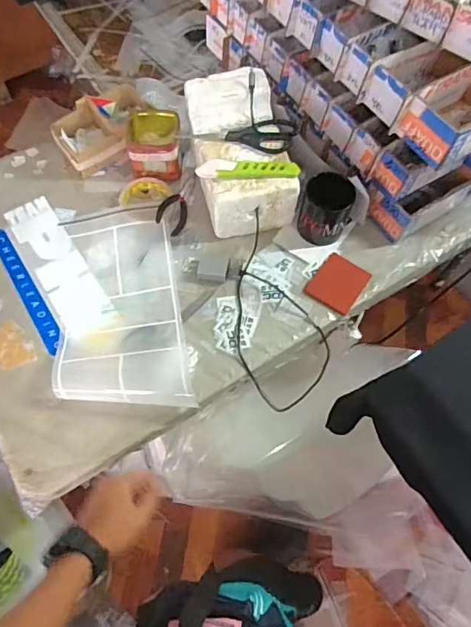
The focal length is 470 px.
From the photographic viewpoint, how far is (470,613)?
120.6cm

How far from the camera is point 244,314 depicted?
2.493ft

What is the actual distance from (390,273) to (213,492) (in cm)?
45.9

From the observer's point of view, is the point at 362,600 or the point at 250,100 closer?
the point at 250,100

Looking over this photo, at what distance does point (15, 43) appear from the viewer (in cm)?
181.6

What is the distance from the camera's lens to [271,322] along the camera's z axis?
2.472ft

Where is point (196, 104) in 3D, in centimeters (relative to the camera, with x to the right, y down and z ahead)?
(-6.5, -34.7, 76.6)

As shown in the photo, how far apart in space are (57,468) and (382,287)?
56.7cm

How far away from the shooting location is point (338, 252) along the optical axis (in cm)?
81.2

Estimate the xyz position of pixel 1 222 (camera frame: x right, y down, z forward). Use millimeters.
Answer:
(-409, -161, 816)

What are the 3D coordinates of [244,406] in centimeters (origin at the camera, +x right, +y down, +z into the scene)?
(1.8, 17.9, 93.4)

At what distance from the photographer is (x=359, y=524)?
1.266m

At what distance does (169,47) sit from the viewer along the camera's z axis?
105.4 centimetres

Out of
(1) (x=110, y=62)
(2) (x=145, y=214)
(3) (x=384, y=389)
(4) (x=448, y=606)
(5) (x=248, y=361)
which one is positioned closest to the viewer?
(3) (x=384, y=389)

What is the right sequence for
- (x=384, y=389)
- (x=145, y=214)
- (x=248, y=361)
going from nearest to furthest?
(x=384, y=389) → (x=248, y=361) → (x=145, y=214)

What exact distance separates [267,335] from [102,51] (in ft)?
2.629

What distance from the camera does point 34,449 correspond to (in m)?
0.665

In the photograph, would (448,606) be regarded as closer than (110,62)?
No

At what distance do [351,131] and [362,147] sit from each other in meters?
0.033

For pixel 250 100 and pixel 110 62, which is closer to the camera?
pixel 250 100

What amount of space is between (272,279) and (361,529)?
2.699 feet

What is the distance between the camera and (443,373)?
1.901 feet

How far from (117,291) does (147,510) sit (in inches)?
13.54
